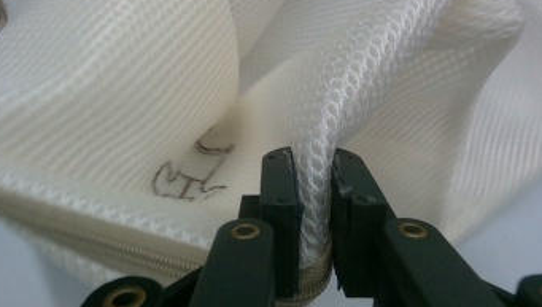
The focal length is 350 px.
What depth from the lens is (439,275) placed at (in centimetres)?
5.9

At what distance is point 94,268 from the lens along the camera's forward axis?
0.12 meters

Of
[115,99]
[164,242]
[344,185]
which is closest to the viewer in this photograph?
[344,185]

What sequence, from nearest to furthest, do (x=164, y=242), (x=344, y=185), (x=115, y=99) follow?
(x=344, y=185)
(x=164, y=242)
(x=115, y=99)

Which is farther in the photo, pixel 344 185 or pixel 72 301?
pixel 72 301

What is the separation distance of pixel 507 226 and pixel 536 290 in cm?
18.7

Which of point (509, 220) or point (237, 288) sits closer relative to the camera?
point (237, 288)

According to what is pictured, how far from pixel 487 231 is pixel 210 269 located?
209 mm

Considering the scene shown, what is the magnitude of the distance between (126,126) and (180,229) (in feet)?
0.30

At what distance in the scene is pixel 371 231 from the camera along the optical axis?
7.8 centimetres

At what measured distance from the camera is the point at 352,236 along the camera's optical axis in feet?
0.26

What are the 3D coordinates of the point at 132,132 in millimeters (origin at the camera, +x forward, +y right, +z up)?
(181, -70, 10)

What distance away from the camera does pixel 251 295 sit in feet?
0.19

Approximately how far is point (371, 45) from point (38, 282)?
8.82 inches

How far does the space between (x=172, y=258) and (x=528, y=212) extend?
8.80 inches

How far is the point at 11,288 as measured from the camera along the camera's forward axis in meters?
0.21

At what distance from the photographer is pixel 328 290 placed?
0.19 m

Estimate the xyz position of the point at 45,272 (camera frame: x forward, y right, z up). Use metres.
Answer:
(0.211, -0.135, -0.072)

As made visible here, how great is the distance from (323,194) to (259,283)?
4.6 centimetres

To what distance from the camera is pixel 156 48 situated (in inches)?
7.26

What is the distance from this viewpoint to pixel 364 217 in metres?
0.08

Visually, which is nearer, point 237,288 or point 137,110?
point 237,288

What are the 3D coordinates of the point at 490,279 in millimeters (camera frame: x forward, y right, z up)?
(188, 126, -72)
